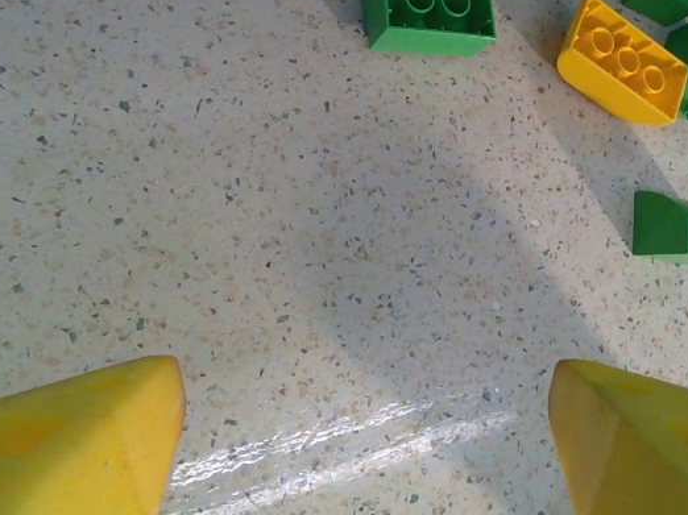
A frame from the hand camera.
With y growing downward, would a filter keeping objects whose y is greater than the y of the small green brick at (684, 232) keep the orange lego at (612, 61)? -> no
In pixel coordinates with the origin at the top-left and y increasing downward, which has the larger y value: the green lego at (430, 7) or the small green brick at (684, 232)? -> the small green brick
Judged from the camera's view, is the sentence 'the small green brick at (684, 232) is not on the gripper's left' false or true? -> true
If the gripper is at the image centre, which way, right or left, must it move in the image to get away from the orange lego at (612, 61)? -> left
Swinging the camera to the right, is the orange lego at (612, 61) lost from view earlier or later than the middle of the current shot? -> later
Put a dot at the midpoint of the green lego at (430, 7) and the small green brick at (684, 232): is the green lego at (430, 7) to the dot's left or right? -> left
